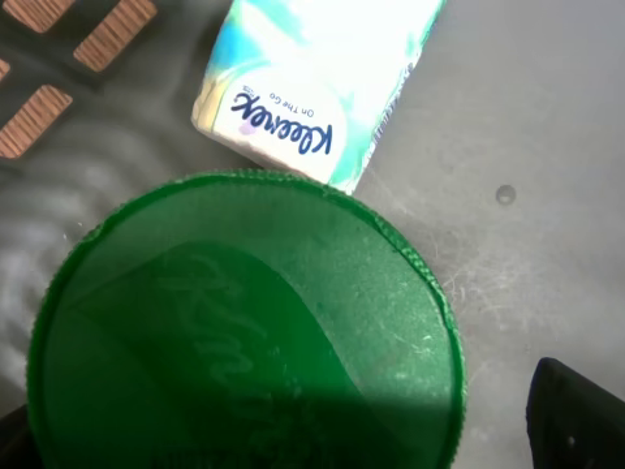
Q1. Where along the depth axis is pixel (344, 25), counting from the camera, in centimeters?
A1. 11.4 centimeters

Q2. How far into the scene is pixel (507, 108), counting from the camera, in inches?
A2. 5.6 inches

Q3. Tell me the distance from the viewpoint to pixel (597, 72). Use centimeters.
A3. 14.1 centimeters

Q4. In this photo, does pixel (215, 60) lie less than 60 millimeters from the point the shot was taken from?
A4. no

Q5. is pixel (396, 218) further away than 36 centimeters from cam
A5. no

